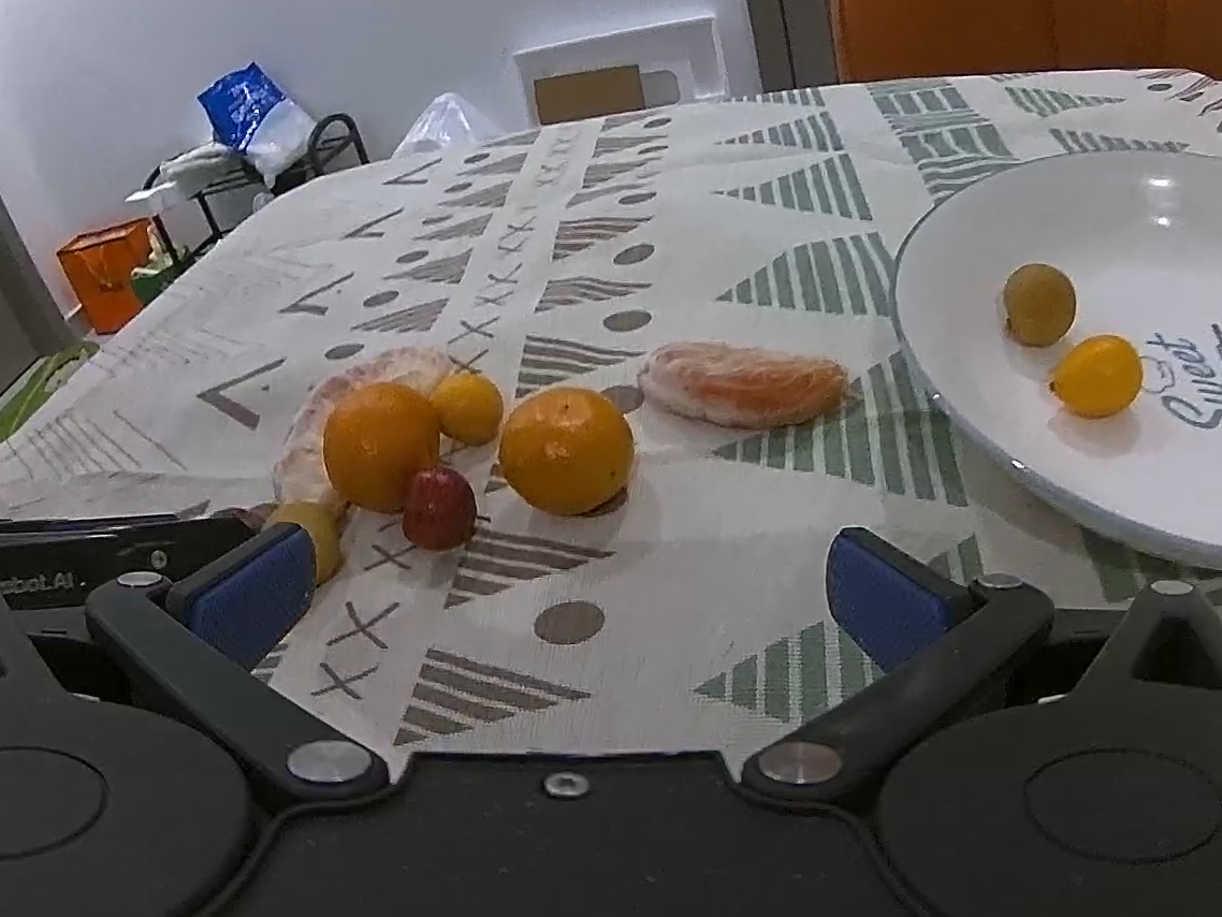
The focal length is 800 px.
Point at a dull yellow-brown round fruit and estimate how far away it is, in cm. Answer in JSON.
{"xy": [1035, 296], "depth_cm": 22.5}
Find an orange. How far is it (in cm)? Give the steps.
Pixel: (384, 427)
Edges: (341, 494), (417, 392)
Span in the image = sqrt((417 - 341)^2 + (494 - 392)^2) = 127 px
Real span: about 4.2 cm
Distance = focal length * real span / span in the image = 800 * 4.2 / 127 = 26.5 cm
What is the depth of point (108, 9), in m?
1.884
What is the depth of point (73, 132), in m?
2.156
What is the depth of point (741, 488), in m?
0.226
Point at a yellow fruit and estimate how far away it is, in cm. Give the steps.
Pixel: (564, 452)
Edges: (498, 452), (633, 452)
Span in the image = 633 - 498 = 135 px
Real span: about 4.0 cm
Distance = focal length * real span / span in the image = 800 * 4.0 / 135 = 23.7 cm
